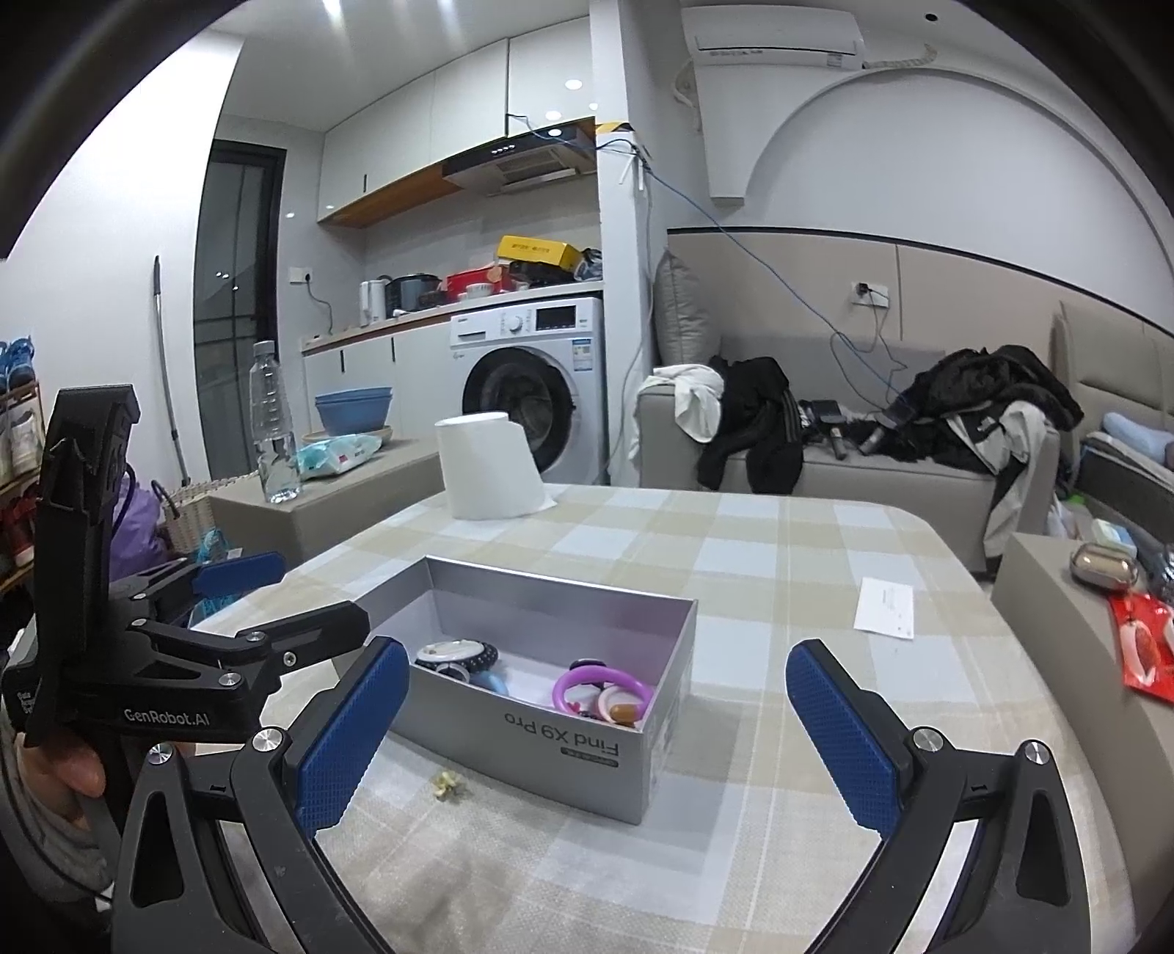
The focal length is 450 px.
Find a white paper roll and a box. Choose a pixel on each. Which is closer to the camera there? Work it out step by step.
White paper roll: pixel (486, 461), depth ≈ 52.6 cm
Box: pixel (544, 624), depth ≈ 26.6 cm
Compare the depths: 26.6 < 52.6
Answer: box
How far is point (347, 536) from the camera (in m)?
0.541
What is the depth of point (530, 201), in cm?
184.9
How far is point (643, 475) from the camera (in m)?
1.312
